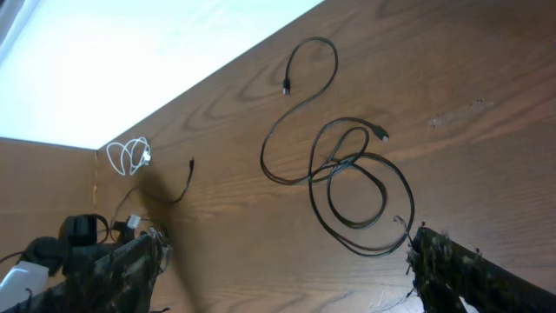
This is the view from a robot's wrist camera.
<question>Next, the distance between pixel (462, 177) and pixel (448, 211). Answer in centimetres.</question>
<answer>5.0cm.</answer>
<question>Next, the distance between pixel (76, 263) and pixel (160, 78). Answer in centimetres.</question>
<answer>45.2cm.</answer>
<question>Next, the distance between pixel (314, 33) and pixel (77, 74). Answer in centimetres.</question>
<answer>54.2cm.</answer>
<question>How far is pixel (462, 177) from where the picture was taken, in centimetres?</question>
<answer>38.5cm.</answer>
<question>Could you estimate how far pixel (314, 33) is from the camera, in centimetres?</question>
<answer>55.7cm.</answer>
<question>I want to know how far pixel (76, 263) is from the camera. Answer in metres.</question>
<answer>0.570m.</answer>
